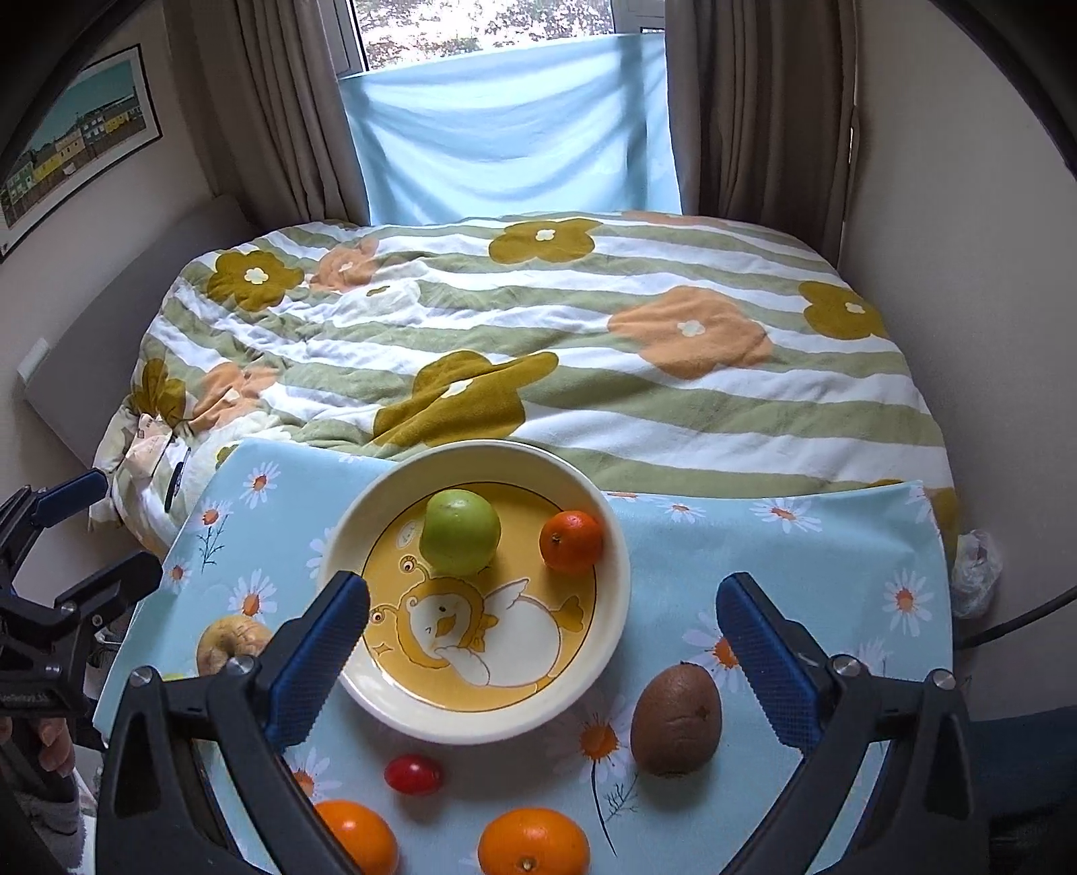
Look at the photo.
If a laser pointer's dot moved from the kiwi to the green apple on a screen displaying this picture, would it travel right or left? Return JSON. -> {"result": "left"}
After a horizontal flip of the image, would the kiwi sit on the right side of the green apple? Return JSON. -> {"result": "no"}
